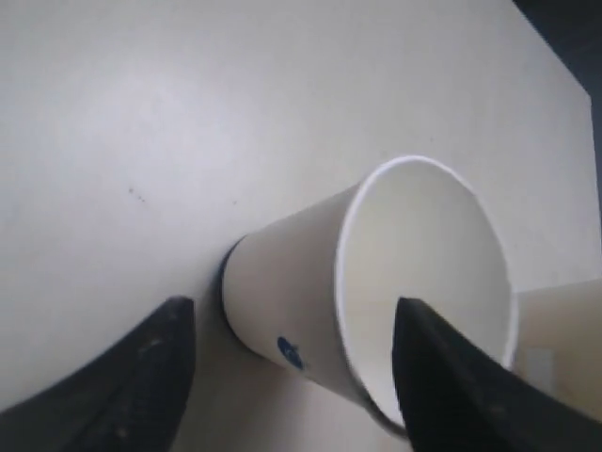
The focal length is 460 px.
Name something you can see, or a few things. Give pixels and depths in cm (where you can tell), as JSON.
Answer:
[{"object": "paper cup", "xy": [368, 293]}, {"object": "table", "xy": [142, 122], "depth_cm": 18.4}]

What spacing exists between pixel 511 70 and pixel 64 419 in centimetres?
45.7

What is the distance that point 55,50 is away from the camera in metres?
0.171

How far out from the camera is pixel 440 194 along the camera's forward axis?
162 millimetres

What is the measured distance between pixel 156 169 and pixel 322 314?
101 mm

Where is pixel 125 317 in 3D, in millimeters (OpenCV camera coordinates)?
(-59, 38, 159)

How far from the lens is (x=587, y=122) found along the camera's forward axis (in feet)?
1.723

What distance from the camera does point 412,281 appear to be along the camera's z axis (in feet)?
0.572

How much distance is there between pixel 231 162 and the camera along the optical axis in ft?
0.674

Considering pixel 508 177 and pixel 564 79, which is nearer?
pixel 508 177

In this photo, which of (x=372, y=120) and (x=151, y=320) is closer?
(x=151, y=320)

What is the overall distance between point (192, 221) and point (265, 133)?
0.203 ft

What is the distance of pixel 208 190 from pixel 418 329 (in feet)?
0.385

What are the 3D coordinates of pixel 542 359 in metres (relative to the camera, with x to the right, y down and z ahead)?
(0.100, 0.063, 0.193)

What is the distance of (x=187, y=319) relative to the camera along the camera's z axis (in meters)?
0.108

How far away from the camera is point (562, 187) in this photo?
42.6 centimetres

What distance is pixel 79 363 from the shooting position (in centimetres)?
14.7

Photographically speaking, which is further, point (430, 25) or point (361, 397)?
point (430, 25)
